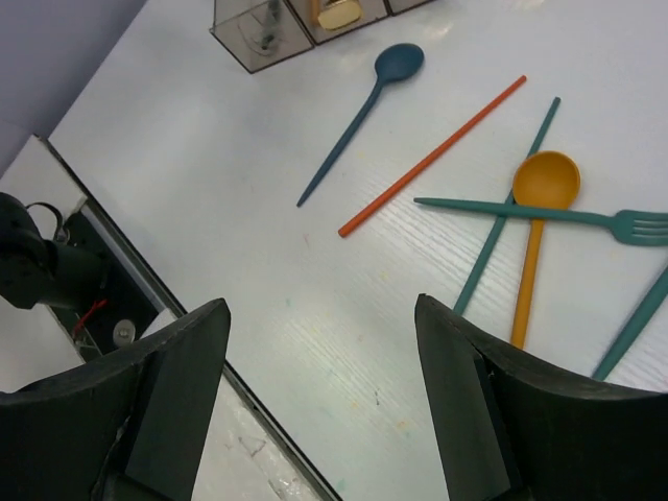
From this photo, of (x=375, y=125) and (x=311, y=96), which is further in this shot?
(x=311, y=96)

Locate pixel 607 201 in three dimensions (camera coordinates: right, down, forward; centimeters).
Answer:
(17.9, -3.4, 26.9)

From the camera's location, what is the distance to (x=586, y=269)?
0.866 ft

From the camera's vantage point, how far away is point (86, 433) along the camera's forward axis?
0.065 meters

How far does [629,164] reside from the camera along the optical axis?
0.270 meters

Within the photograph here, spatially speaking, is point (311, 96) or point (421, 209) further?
point (311, 96)

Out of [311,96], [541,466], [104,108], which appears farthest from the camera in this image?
[104,108]

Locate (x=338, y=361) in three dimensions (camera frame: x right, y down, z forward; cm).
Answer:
(0.2, 8.2, 31.3)

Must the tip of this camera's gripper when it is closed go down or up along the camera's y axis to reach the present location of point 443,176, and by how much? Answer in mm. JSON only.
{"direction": "up", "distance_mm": 78}

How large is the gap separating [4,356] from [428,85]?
54.4 cm

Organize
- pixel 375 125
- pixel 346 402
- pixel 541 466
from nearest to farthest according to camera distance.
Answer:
pixel 541 466 < pixel 346 402 < pixel 375 125

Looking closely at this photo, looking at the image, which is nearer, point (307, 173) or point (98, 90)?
point (307, 173)

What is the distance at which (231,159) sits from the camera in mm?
413

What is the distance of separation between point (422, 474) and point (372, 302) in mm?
121

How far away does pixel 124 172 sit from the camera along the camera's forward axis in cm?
47.4

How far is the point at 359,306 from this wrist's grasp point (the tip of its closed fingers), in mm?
172

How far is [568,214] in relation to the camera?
0.884ft

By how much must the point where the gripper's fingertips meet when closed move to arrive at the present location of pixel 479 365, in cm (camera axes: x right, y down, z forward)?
(3.5, 0.4, -6.5)

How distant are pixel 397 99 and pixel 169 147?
257 millimetres

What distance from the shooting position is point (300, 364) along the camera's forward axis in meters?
0.326

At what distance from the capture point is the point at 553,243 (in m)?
0.276

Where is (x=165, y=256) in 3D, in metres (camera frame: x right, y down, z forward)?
(-0.172, 0.003, 0.415)

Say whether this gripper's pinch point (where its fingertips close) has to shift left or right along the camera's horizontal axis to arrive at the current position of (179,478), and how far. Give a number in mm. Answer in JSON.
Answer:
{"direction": "left", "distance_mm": 34}

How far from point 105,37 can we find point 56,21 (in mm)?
59

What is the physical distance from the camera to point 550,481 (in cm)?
6.1

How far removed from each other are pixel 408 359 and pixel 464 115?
19.5cm

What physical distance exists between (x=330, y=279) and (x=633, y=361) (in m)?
0.208
